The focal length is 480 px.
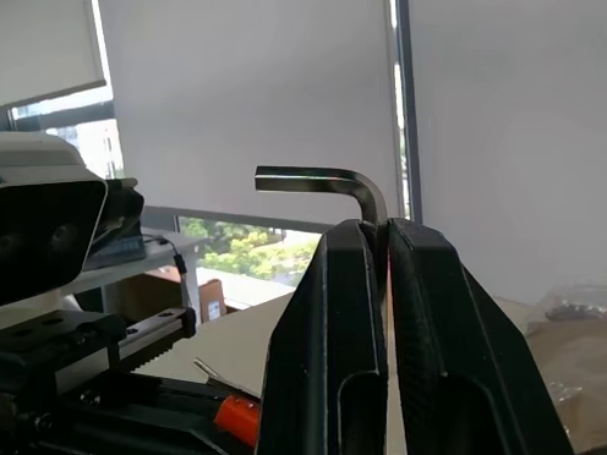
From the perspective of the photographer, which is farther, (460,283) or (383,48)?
(383,48)

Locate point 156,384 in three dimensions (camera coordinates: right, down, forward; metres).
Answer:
(-0.041, 0.044, 0.137)

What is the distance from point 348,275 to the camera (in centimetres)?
7.3

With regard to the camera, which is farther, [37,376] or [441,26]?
[441,26]

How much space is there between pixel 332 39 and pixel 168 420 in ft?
2.94

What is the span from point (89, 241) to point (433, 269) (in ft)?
0.36

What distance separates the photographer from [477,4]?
740 mm

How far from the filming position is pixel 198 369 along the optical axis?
0.63 m

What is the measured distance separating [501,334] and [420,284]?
13 millimetres

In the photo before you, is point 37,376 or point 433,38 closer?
point 37,376

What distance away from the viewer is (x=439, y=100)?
82.4 centimetres

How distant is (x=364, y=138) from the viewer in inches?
36.13

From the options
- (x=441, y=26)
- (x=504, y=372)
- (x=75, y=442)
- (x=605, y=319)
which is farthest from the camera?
(x=441, y=26)

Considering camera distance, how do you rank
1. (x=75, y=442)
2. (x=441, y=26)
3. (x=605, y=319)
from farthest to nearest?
1. (x=441, y=26)
2. (x=605, y=319)
3. (x=75, y=442)

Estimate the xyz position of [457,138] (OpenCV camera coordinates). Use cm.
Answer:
(26.5, -15.3, 82.5)

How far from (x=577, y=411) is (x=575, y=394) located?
0.02 meters

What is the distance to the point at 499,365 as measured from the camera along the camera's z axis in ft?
0.20

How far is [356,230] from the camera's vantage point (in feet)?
0.29

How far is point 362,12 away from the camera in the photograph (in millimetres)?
865

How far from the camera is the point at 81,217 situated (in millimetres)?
140

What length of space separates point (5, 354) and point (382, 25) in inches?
33.61

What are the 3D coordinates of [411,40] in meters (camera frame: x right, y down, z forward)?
(0.188, -0.324, 0.827)

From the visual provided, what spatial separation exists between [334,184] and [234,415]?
0.06 meters
